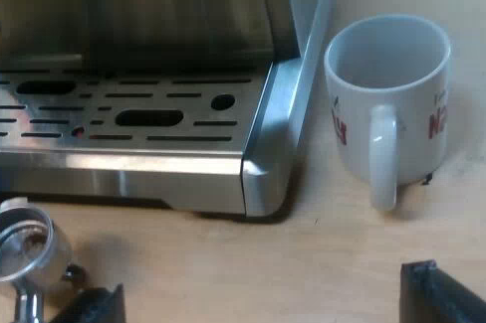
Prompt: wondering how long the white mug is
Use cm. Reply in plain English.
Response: The length of the white mug is about 13.9 cm.

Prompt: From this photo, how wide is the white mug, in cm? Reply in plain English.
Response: The true width of the white mug is 7.8 cm.

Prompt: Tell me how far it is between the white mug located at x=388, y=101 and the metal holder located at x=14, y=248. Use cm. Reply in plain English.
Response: The metal holder lies at a distance from the white mug of about 26.8 cm.

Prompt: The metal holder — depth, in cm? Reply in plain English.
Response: The distance between the lens and the metal holder is 41.8 cm.

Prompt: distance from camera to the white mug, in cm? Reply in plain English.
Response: From the viewpoint of this photo, the white mug is 38.3 cm away.

